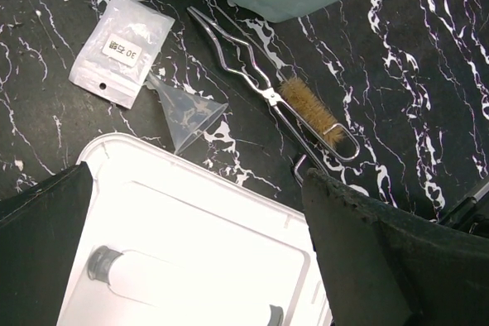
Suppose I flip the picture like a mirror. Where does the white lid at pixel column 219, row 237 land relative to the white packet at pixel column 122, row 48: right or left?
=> left
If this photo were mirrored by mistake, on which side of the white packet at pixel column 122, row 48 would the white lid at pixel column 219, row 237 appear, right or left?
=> left
